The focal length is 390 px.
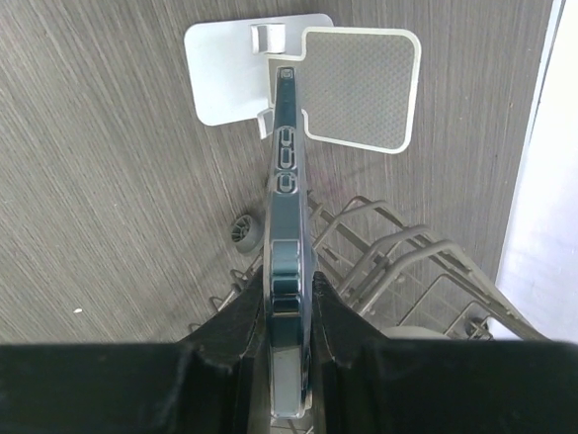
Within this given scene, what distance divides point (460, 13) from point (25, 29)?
32.9 centimetres

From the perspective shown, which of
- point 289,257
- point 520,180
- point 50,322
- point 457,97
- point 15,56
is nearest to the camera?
point 289,257

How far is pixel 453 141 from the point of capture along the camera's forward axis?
0.410 metres

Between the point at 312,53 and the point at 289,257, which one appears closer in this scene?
the point at 289,257

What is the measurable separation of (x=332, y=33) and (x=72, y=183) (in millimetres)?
193

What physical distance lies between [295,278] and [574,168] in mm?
523

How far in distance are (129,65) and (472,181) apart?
0.387m

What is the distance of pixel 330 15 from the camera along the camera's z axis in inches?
11.30

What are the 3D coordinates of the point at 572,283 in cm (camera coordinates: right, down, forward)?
(40.2, 9.4, 53.2)

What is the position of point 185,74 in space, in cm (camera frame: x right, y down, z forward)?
(-6.9, -9.5, 26.2)

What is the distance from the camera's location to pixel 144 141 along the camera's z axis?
270 mm

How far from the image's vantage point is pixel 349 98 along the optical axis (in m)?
0.219

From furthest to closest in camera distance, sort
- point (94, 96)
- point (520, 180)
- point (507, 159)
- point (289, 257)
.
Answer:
point (520, 180) > point (507, 159) > point (94, 96) > point (289, 257)

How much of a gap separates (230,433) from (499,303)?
0.300 m

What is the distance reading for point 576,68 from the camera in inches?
16.79

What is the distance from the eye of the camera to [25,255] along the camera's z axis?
269 millimetres

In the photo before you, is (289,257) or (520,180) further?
(520,180)

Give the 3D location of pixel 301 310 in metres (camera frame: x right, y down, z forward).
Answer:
(0.003, 0.023, 0.094)

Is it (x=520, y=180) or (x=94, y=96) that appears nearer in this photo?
(x=94, y=96)

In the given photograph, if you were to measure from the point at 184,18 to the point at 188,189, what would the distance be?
0.388ft

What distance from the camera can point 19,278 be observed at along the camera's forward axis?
0.275 metres

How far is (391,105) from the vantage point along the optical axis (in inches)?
8.14

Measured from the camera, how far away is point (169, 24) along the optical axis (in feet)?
0.799
